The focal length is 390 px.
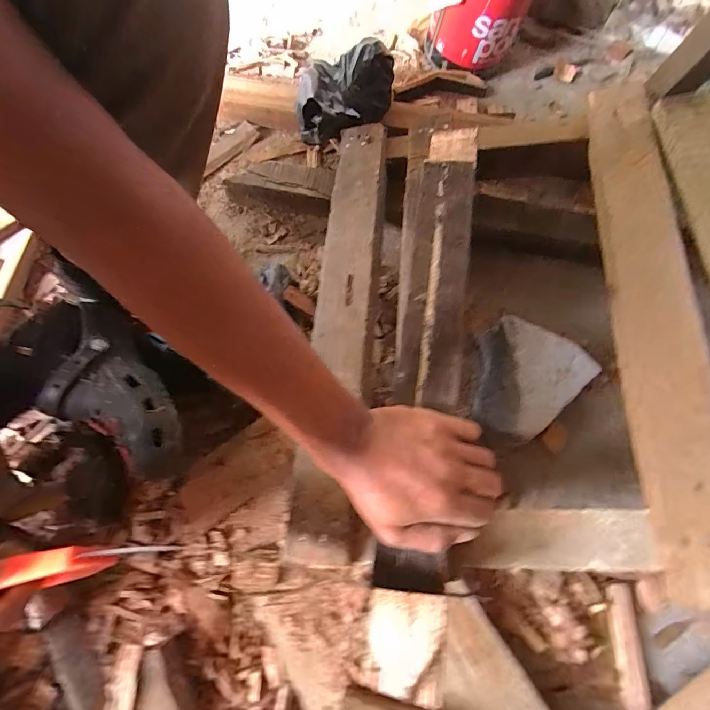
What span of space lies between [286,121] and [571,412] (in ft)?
2.066

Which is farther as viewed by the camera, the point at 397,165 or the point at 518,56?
the point at 518,56

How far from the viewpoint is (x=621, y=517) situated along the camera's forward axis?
317mm

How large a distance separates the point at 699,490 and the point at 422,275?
0.928 feet

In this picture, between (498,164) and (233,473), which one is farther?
(498,164)

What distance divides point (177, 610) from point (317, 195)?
535mm

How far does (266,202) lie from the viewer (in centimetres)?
59.9

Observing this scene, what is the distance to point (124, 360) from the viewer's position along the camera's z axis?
1.499ft

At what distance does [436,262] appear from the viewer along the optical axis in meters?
0.384

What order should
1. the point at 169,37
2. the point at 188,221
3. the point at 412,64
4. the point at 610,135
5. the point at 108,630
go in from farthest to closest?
the point at 412,64, the point at 108,630, the point at 610,135, the point at 169,37, the point at 188,221

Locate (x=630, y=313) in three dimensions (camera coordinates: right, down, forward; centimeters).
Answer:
(26.3, -4.1, 35.5)

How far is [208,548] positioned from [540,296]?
0.519 m

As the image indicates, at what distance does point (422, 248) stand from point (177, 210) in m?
0.249

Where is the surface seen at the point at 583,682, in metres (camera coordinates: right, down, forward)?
(0.236, 0.334, 0.410)

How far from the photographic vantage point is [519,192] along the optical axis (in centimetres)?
59.0

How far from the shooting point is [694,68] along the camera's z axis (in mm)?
388

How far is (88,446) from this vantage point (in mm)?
491

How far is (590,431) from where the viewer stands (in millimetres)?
476

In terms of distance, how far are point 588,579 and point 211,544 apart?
1.345ft

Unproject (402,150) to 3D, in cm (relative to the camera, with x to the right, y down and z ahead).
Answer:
(6.5, -28.0, 51.0)

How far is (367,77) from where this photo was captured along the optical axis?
0.505 metres

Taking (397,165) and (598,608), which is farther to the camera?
(397,165)

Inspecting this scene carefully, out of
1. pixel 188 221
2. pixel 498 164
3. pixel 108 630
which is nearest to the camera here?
pixel 188 221
